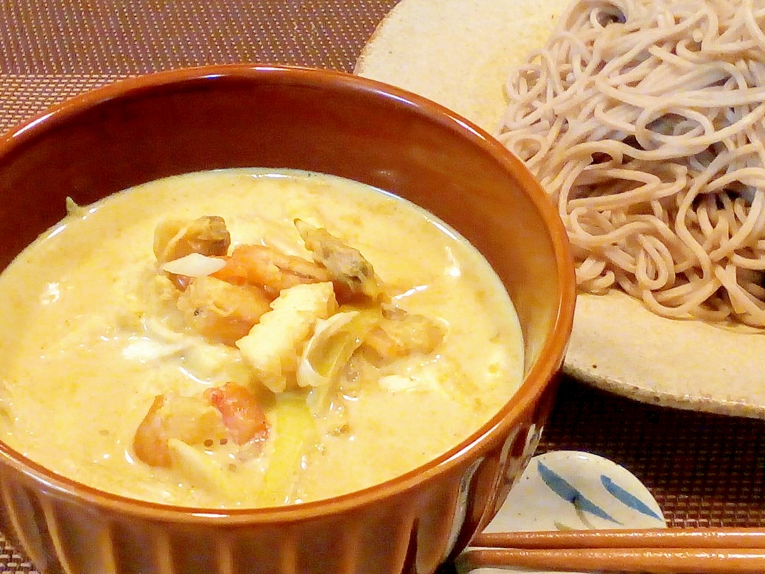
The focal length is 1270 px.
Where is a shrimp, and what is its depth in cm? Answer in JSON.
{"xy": [199, 422], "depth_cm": 29.1}
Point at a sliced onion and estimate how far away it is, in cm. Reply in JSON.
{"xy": [326, 350], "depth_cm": 30.8}
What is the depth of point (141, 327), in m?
0.321
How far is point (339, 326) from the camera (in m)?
0.310
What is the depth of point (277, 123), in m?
0.366
